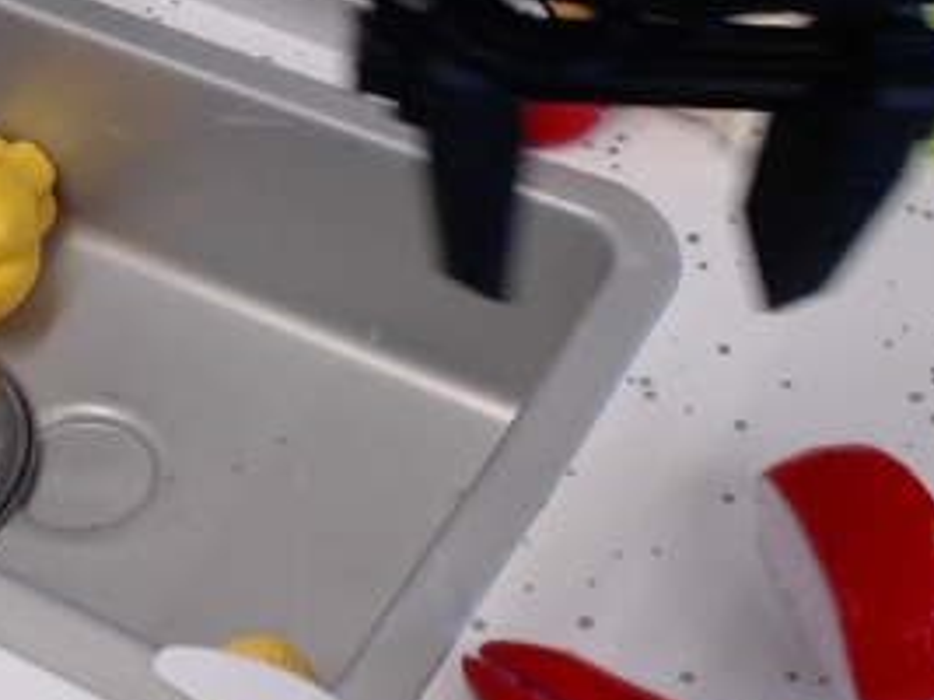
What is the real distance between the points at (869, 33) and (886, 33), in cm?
0.3
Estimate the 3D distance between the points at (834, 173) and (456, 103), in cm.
6.2
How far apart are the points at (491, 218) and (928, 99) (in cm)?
6.9
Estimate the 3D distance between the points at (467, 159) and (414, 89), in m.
0.014
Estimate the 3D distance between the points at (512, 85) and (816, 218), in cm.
5.8
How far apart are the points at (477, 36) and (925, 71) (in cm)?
6.8
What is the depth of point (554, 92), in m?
0.332
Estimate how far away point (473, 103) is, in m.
0.320
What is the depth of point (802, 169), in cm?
34.4
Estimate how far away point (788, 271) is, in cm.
35.2
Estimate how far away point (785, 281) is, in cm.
35.4
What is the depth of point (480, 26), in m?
0.320
